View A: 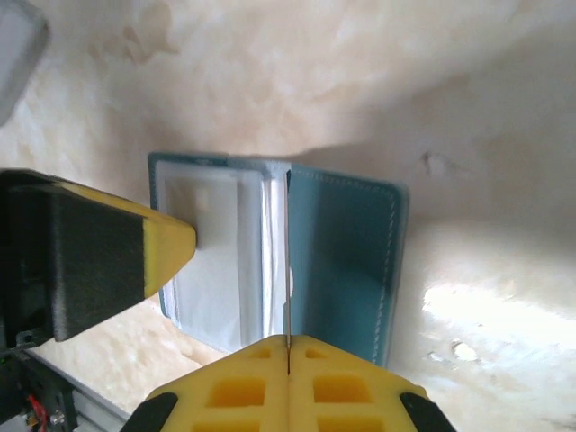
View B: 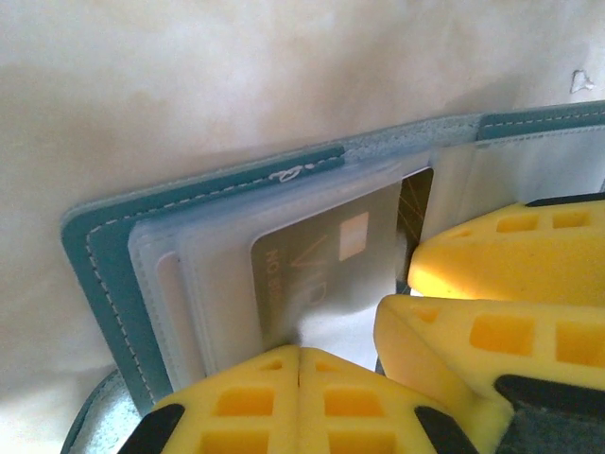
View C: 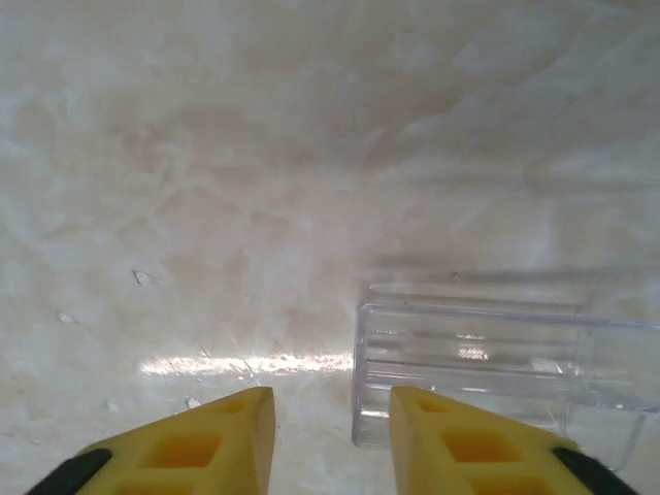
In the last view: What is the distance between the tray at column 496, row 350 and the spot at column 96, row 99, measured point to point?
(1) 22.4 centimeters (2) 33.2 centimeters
(1)
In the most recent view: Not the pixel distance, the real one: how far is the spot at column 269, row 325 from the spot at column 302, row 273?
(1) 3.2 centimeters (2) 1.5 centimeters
(1)
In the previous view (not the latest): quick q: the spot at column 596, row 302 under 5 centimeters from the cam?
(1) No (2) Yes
(1)
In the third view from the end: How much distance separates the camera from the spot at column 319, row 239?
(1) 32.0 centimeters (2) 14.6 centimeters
(2)
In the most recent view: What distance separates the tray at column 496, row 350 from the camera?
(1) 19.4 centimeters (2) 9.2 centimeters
(1)
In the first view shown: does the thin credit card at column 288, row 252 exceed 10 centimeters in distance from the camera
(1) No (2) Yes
(2)
